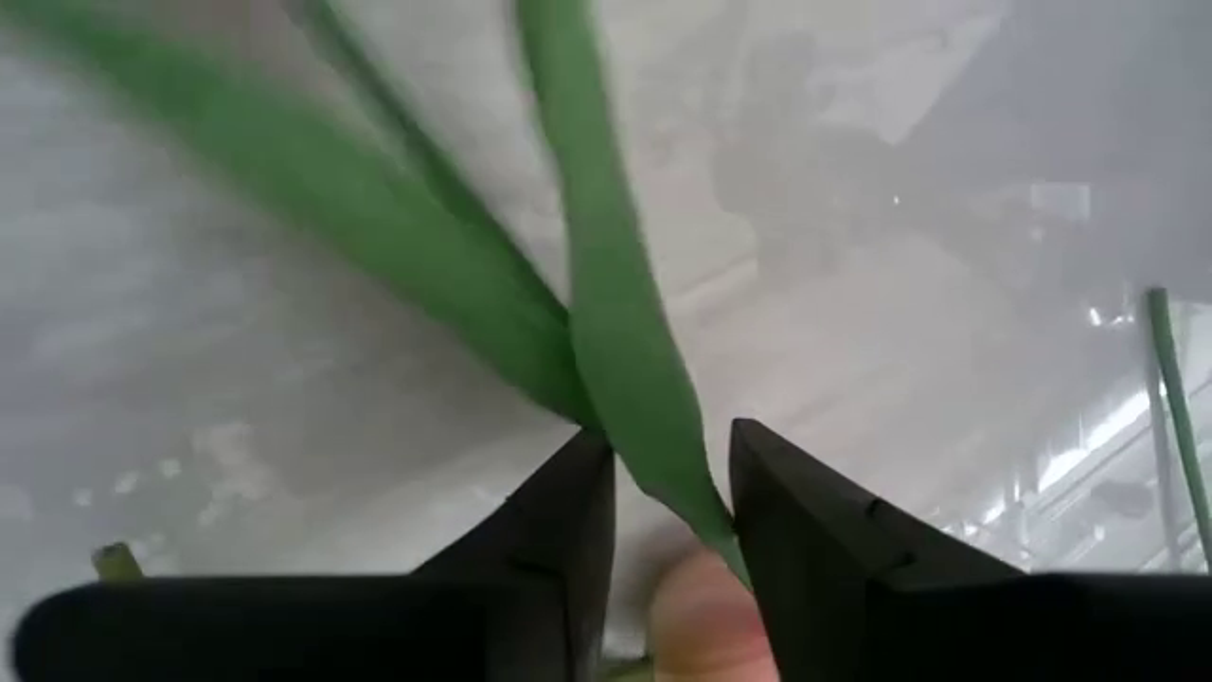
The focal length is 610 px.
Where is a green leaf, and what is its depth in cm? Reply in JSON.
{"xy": [603, 370], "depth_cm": 11.7}
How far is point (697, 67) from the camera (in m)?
0.12
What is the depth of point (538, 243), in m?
0.11
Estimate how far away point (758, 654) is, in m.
0.12
